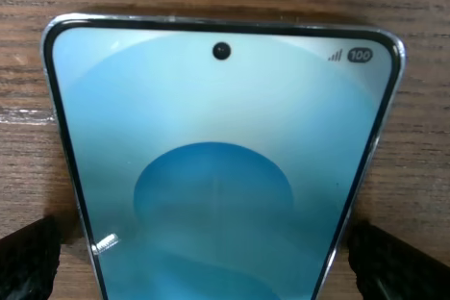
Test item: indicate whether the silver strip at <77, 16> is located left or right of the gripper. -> left
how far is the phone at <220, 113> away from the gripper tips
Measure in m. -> 0.043 m
